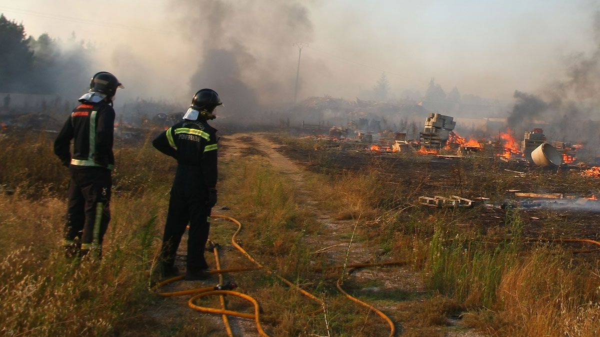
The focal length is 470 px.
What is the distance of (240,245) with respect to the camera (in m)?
6.32

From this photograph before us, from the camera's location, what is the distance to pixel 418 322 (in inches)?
163

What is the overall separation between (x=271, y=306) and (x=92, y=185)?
80.3 inches

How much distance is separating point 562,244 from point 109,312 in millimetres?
6179

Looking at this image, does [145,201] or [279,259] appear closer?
[279,259]

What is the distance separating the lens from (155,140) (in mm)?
5102

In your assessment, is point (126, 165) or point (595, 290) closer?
point (595, 290)

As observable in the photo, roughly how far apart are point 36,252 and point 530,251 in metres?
5.55

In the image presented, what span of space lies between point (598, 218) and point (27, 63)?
43.6 m

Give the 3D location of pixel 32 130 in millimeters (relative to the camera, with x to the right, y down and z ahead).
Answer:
(-8318, -1180, 14672)

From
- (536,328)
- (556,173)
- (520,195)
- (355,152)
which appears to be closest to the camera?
(536,328)

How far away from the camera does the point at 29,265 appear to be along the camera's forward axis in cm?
370

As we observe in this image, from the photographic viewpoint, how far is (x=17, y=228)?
4199 millimetres

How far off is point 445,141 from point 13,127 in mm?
20756

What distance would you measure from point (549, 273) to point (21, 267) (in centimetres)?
457

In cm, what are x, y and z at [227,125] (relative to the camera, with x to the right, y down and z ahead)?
(-674, -399, 4378)

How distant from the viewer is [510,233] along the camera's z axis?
7.24m

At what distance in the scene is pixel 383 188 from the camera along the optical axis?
424 inches

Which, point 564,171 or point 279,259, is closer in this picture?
point 279,259

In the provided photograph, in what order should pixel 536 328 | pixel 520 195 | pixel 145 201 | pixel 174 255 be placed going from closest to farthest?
pixel 536 328
pixel 174 255
pixel 145 201
pixel 520 195

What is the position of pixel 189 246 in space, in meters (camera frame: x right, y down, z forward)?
(-1.16, 0.82, 4.95)

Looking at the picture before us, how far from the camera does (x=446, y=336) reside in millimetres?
3932

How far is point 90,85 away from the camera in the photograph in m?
4.86
